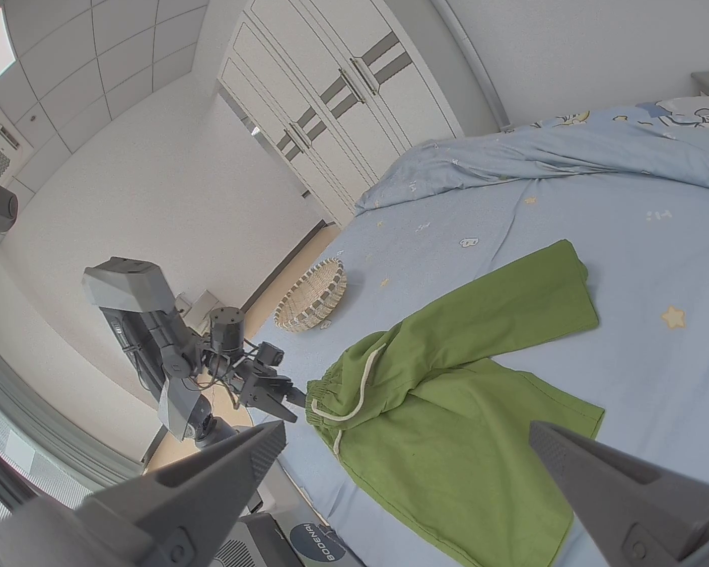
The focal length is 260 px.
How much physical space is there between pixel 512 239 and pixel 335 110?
1509 millimetres

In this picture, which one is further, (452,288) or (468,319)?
(452,288)

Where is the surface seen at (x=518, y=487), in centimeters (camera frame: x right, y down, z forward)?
(14.5, 19.0, 16.9)

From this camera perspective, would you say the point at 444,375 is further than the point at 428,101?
No

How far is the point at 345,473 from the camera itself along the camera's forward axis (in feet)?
1.178

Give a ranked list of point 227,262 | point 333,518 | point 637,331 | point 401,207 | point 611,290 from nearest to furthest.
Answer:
point 637,331
point 611,290
point 333,518
point 401,207
point 227,262

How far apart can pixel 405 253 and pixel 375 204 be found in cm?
54.0

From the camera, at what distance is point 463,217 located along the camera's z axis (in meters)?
0.678

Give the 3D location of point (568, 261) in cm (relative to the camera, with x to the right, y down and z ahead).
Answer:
(30.5, -3.6, 29.8)

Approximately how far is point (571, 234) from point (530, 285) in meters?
0.192

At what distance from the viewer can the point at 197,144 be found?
9.486ft

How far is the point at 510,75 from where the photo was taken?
3.641ft

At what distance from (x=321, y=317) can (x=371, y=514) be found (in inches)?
19.76

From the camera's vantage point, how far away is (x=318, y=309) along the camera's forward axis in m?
0.693

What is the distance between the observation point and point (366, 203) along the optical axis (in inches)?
49.20

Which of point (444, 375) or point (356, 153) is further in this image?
point (356, 153)

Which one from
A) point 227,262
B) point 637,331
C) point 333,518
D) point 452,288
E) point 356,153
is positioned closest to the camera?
point 637,331

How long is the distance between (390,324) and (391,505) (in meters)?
0.347

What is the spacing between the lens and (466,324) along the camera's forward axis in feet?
1.189

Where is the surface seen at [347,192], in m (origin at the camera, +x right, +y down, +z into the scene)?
(-0.071, -0.734, 2.071)

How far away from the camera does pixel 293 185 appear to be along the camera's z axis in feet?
12.136

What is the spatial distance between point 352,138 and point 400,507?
1.832 metres

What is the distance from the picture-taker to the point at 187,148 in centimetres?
282.6
